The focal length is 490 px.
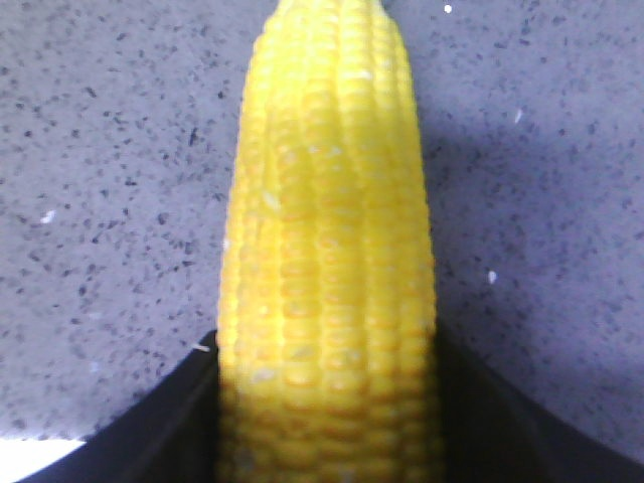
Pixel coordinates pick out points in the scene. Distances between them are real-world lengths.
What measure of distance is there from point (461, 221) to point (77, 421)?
0.397 feet

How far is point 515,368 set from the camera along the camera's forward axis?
0.143 metres

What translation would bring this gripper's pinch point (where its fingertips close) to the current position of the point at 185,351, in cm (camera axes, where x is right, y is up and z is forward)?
(-4.0, -0.2, 2.1)

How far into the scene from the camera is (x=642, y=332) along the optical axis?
148 mm

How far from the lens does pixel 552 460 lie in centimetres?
6.3

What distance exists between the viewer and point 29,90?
14.8cm

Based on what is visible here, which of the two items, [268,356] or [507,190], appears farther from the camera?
[507,190]

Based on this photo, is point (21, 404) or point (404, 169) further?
point (21, 404)

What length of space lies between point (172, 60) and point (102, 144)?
0.033m

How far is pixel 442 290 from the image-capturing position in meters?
0.145

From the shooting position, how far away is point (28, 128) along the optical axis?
14.6 centimetres

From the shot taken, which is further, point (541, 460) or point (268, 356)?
point (268, 356)

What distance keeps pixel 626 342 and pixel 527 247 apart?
3.9 cm

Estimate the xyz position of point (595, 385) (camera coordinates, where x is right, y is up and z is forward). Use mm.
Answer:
(80, -45, 144)

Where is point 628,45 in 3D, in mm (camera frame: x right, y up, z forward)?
(102, 60, 164)

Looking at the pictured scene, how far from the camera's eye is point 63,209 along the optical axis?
143 mm

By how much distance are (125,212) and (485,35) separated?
0.411 ft

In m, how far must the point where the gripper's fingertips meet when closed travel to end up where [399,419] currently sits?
0.029

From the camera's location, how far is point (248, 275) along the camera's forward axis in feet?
0.321

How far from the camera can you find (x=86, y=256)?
0.463 feet

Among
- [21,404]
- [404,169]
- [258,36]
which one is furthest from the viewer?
[258,36]

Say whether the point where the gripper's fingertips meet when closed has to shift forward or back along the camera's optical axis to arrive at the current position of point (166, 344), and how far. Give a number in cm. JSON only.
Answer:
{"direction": "forward", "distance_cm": 2.2}

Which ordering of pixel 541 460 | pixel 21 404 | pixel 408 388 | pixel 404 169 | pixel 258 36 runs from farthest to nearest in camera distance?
pixel 258 36 → pixel 21 404 → pixel 404 169 → pixel 408 388 → pixel 541 460

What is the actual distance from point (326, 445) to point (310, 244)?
0.035 meters

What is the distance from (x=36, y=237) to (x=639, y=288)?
0.579 ft

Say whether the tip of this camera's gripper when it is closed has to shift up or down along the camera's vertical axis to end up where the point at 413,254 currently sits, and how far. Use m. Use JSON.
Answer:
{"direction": "up", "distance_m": 0.027}

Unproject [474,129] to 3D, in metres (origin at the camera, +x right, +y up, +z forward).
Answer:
(0.049, 0.031, 0.155)
